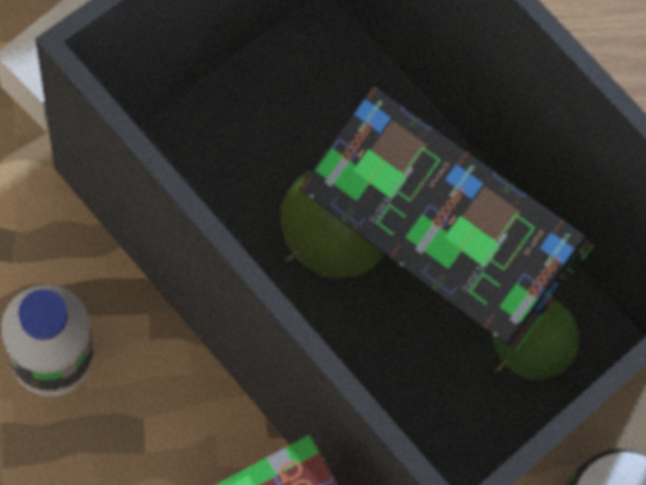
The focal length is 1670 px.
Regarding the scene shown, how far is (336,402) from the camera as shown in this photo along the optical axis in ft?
3.177

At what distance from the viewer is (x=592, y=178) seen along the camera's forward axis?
1.107 metres

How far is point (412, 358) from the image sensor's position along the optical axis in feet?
3.872

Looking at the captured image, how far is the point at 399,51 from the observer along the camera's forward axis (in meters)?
1.230

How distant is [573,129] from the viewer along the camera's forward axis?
108.3 centimetres

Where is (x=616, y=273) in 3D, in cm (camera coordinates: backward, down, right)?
(-117.3, 2.2, 20.7)

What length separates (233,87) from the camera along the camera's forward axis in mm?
1231

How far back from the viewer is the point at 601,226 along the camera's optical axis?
1.143m

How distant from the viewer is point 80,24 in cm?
99.8

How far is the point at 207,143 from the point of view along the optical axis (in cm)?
121.5
